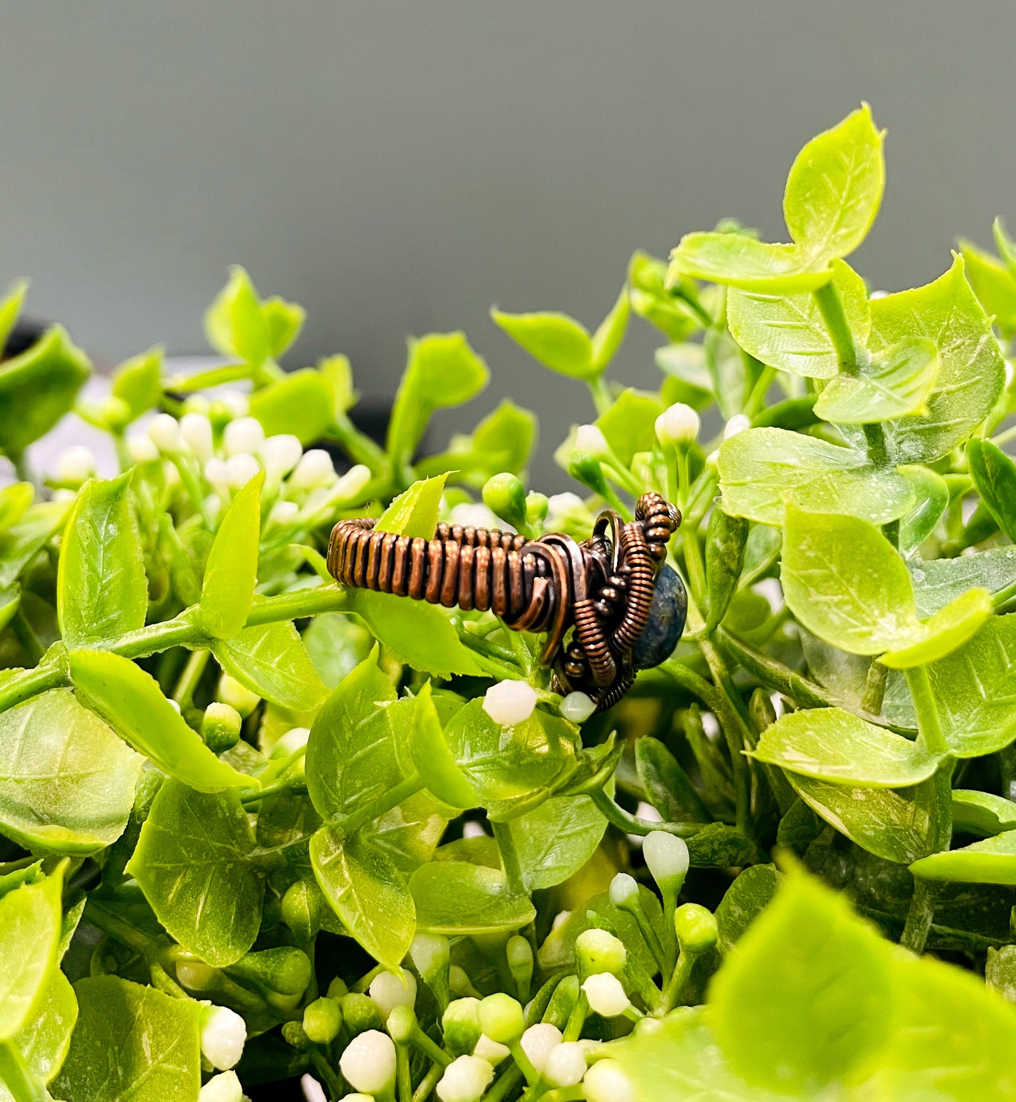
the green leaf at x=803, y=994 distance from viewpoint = 78 mm
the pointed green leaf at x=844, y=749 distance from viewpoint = 104 mm
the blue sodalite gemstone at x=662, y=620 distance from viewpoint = 117 mm
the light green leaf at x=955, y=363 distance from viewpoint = 117 mm
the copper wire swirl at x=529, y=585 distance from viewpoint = 113 mm
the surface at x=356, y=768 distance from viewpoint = 116 mm
